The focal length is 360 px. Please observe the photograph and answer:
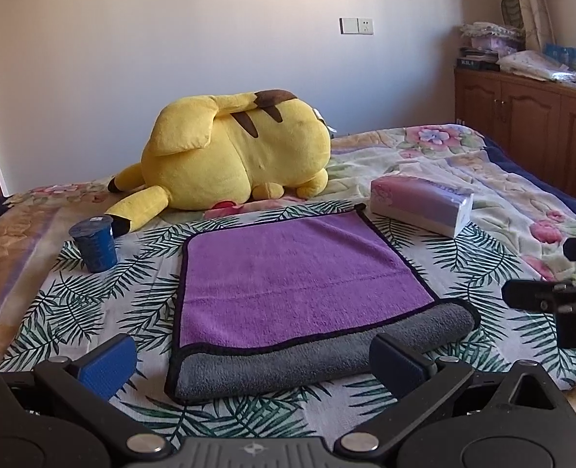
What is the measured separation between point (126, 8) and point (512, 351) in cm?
178.4

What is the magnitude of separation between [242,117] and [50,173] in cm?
139.1

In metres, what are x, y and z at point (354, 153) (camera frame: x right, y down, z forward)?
(0.180, -0.214, 0.948)

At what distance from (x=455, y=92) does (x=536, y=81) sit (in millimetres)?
637

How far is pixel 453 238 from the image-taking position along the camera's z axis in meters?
0.506

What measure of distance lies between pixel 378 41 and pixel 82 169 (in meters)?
1.603

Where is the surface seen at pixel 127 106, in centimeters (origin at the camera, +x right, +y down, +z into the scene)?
(-73.5, -60.7, 149.8)

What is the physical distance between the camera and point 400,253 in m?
0.470

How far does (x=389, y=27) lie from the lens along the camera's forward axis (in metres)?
1.570

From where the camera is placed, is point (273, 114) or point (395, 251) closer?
point (395, 251)

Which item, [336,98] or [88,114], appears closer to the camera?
[88,114]

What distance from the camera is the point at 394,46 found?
63.73 inches

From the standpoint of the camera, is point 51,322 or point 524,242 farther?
point 524,242

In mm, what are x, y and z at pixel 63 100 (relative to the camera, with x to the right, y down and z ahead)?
(-1050, -657, 1399)

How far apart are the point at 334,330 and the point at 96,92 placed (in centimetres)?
161.7

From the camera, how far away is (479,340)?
0.316 metres

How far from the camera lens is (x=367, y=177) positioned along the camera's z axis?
79.2 centimetres

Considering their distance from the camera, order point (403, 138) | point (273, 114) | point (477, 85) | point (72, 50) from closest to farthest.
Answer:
point (273, 114), point (403, 138), point (72, 50), point (477, 85)

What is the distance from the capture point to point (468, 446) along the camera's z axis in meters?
0.054

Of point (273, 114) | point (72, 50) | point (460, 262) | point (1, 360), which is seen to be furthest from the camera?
point (72, 50)

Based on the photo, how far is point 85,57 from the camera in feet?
4.395

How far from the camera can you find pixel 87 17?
1257 millimetres

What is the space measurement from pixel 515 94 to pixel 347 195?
123.9 centimetres
